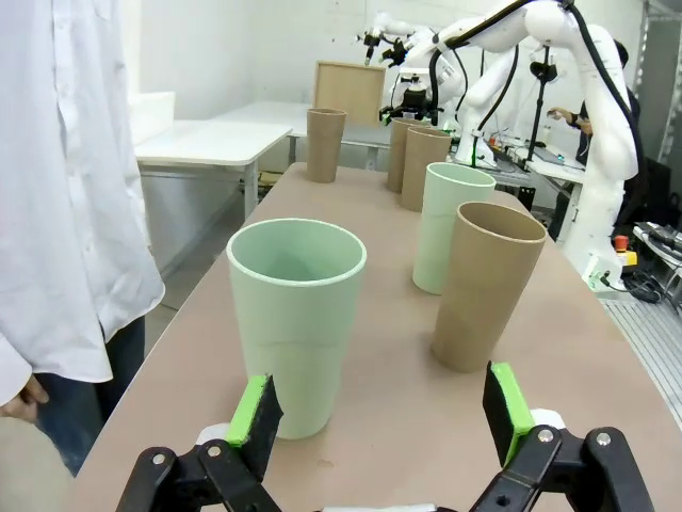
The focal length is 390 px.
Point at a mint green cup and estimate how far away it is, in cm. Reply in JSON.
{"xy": [453, 186], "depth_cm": 42.1}
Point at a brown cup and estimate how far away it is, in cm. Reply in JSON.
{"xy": [427, 146], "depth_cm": 68.7}
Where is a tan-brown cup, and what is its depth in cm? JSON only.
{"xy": [498, 240], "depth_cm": 29.2}
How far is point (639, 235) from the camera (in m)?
1.004
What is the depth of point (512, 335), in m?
0.443
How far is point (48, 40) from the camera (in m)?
0.291
